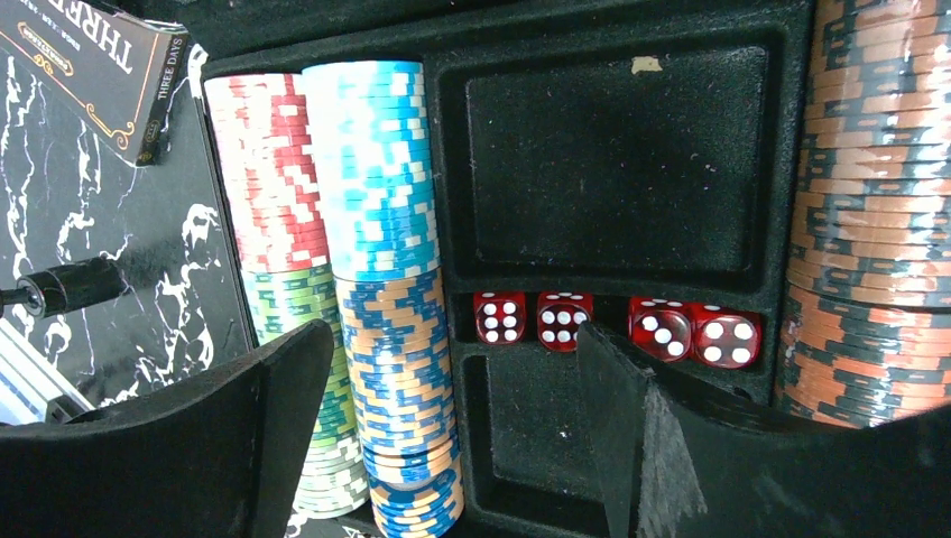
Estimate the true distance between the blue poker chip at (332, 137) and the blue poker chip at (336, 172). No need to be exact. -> 1 cm
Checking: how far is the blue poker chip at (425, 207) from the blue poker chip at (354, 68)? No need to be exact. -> 5 cm
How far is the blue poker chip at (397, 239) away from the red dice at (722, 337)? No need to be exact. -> 10 cm
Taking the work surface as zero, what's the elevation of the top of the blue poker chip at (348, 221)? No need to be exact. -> 5 cm
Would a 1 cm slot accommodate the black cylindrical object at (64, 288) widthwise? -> no
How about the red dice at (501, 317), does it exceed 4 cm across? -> no
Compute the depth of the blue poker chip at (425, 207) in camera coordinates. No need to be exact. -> 16 cm
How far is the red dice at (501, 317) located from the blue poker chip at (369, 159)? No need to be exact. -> 7 cm
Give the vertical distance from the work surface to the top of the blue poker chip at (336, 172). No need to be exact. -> 5 cm
